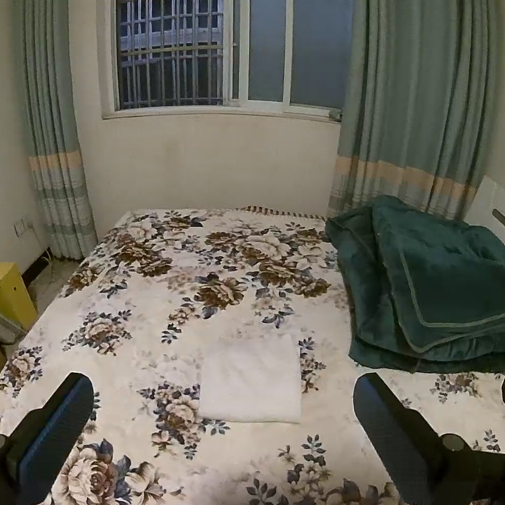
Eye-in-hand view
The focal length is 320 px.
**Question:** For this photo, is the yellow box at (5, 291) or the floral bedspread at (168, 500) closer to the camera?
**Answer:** the floral bedspread

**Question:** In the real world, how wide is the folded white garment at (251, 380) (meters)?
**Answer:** roughly 0.268 m

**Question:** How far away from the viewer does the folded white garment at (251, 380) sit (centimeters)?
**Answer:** roughly 79.7 cm

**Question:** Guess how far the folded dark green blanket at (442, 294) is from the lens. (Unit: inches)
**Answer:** roughly 27.5 in

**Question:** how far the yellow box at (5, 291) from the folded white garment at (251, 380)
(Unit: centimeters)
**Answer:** roughly 131.5 cm

